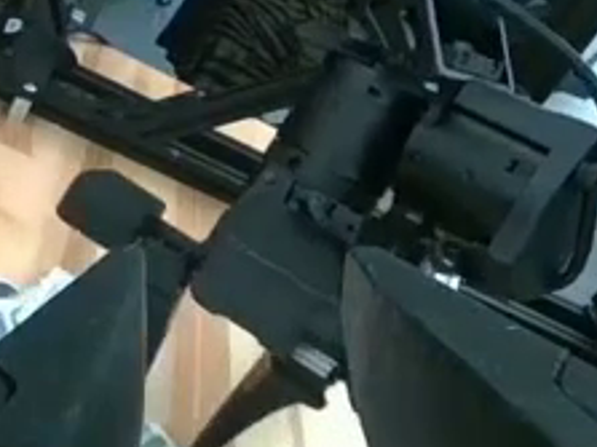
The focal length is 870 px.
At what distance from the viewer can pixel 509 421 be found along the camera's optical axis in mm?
70

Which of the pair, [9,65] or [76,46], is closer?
[9,65]

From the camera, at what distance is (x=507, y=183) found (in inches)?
13.54

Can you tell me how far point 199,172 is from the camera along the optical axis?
2.096 feet

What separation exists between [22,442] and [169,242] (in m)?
0.35

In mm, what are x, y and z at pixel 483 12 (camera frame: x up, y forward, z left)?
(91, 380, -78)

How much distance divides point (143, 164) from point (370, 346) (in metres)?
0.55

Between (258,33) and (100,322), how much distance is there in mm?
2343

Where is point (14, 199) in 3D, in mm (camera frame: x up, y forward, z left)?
(14, 507, 171)

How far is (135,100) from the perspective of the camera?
644 mm

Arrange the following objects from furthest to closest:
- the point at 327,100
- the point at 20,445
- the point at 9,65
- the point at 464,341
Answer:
1. the point at 9,65
2. the point at 327,100
3. the point at 464,341
4. the point at 20,445

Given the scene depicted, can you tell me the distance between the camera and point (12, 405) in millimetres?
65

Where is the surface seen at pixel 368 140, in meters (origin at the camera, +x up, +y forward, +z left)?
(0.035, 0.367, -0.028)

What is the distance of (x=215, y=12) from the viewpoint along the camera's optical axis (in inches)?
94.08

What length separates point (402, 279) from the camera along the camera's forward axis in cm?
9.8

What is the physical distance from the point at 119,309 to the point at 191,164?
1.825ft

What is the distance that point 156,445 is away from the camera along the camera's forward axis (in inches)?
16.51

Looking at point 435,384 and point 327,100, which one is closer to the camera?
point 435,384

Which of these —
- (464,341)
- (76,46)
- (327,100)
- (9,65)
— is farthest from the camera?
(76,46)

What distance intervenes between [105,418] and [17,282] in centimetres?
39.5

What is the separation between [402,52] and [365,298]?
279 mm

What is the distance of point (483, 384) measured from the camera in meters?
0.07
